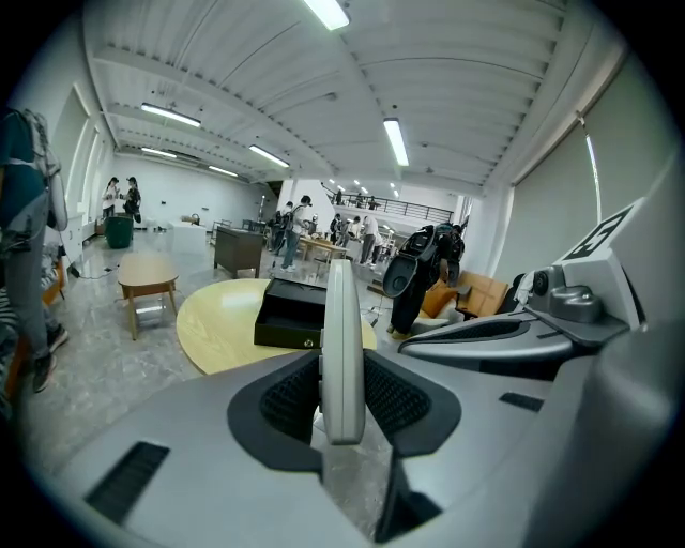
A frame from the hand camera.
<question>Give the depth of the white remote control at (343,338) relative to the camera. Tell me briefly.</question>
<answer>Approximately 0.10 m.</answer>
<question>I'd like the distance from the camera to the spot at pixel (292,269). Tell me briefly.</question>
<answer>It's about 3.74 m away.</answer>
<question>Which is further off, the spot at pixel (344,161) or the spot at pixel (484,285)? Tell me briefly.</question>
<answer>The farther one is the spot at pixel (344,161).</answer>
